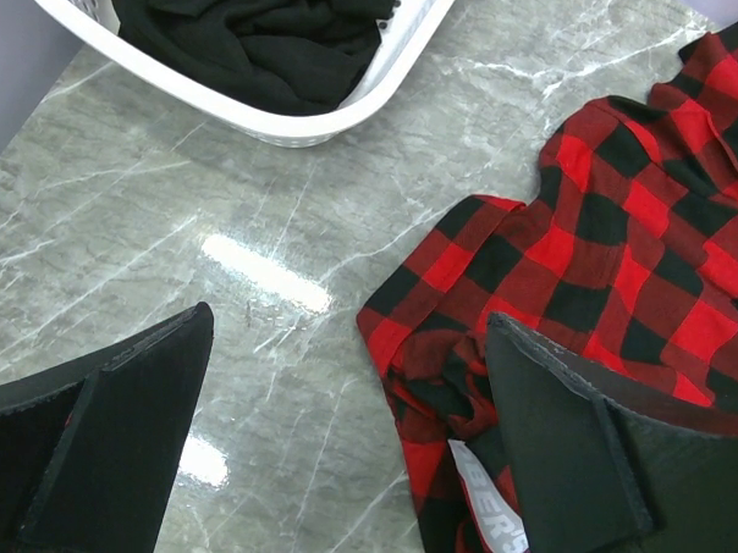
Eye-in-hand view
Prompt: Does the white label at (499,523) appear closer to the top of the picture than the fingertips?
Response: No.

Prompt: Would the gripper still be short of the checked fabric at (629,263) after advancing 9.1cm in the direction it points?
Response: Yes.

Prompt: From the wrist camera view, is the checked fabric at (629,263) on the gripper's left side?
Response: No.

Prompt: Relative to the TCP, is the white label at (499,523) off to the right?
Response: Yes.

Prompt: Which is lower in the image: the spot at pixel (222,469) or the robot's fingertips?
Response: The spot at pixel (222,469).

